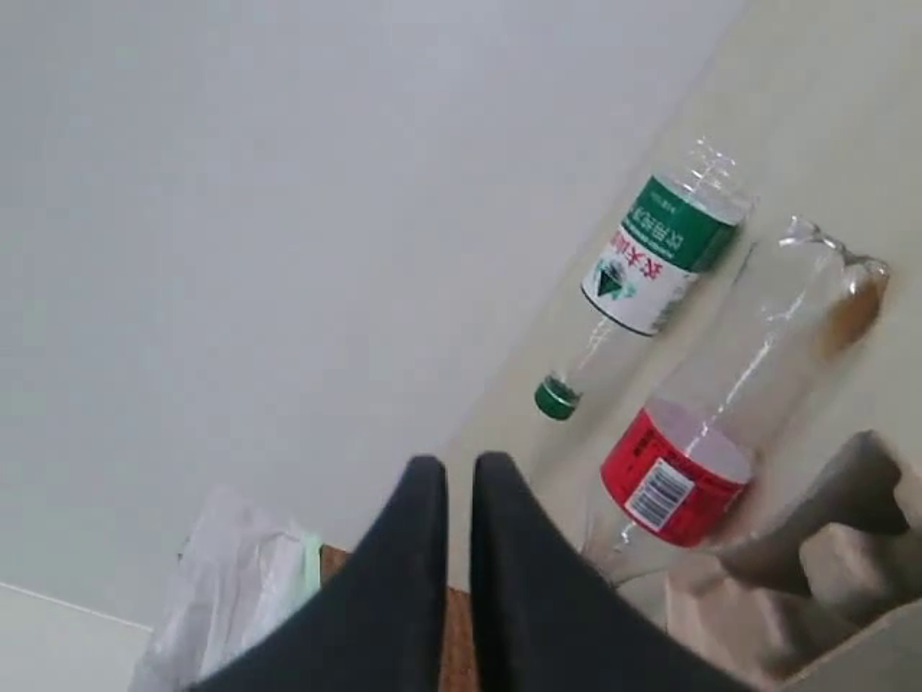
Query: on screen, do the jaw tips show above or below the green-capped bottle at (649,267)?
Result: below
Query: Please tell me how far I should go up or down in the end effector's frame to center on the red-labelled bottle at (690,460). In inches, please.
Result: 4.6 inches down
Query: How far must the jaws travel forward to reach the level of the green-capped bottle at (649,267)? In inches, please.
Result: 13.8 inches
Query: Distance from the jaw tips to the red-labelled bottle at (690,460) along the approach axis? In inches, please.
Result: 8.0 inches
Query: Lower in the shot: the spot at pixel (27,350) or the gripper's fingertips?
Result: the gripper's fingertips
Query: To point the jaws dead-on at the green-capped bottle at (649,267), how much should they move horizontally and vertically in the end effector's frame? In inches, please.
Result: 5.1 inches to the right, 2.5 inches down
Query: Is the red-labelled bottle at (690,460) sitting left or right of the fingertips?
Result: right
